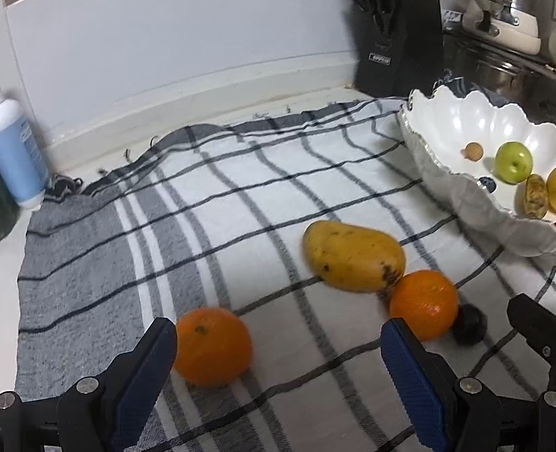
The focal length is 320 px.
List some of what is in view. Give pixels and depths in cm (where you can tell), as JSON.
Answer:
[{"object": "yellow mango", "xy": [354, 255], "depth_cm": 19.7}, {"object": "orange", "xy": [425, 304], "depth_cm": 16.9}, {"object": "dark plum", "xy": [469, 324], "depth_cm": 16.9}, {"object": "checked cloth", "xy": [230, 207], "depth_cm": 28.6}, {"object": "black knife block", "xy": [401, 36], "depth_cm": 39.4}, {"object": "white pump bottle", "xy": [9, 140]}]

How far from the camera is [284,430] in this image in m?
0.148

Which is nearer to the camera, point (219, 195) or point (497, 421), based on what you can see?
point (497, 421)

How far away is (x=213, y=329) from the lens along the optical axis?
0.519 feet

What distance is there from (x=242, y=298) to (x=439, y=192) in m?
0.184

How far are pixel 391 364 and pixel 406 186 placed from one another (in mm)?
241

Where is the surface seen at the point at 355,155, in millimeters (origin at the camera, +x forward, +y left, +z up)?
(346, -87, 79)

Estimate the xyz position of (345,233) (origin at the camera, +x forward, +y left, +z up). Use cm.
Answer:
(21.1, -4.5, -0.5)

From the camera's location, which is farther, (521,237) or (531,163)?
(531,163)

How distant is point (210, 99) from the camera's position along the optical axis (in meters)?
0.421

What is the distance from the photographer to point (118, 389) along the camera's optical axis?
0.221 feet

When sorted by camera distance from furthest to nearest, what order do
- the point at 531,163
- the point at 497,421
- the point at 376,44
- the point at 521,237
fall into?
the point at 376,44 → the point at 531,163 → the point at 521,237 → the point at 497,421

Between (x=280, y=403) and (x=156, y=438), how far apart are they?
0.076 meters

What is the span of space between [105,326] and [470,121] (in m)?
0.454

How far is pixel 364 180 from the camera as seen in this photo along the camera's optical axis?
310mm

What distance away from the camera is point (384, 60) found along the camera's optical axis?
43.6 centimetres

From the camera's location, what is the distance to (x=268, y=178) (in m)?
0.317

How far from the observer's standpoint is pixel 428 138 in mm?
324
